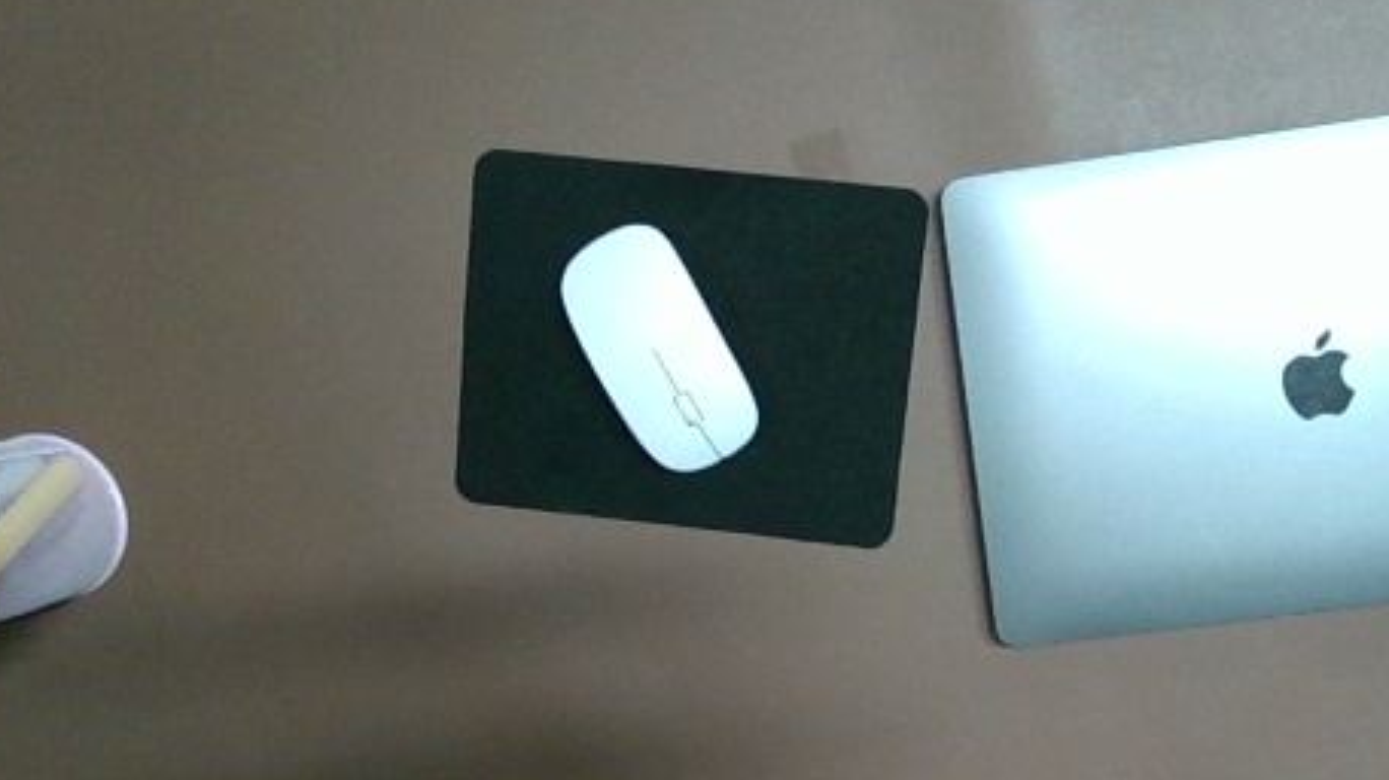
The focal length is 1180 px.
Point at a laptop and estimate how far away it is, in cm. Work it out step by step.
Location: (1344, 364)
Edges: (1296, 132), (1355, 603)
Span in pixels = √((1355 − 1296)² + (603 − 132)²) = 475 px
Actual span ≈ 20.9 cm
Distance = focal length × actual span ÷ span in pixels = 1180 × 20.9 ÷ 475 = 51.9 cm
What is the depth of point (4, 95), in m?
0.54
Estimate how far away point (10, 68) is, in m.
0.54
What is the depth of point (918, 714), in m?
0.55
